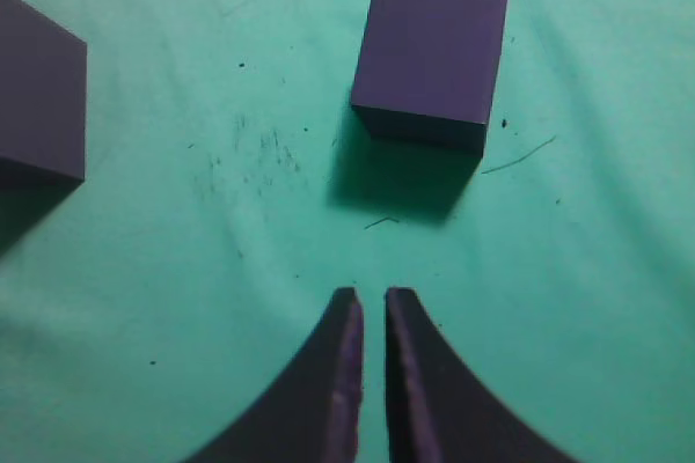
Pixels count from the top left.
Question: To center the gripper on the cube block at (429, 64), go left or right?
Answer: right

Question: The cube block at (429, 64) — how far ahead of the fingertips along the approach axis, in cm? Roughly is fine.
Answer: 13

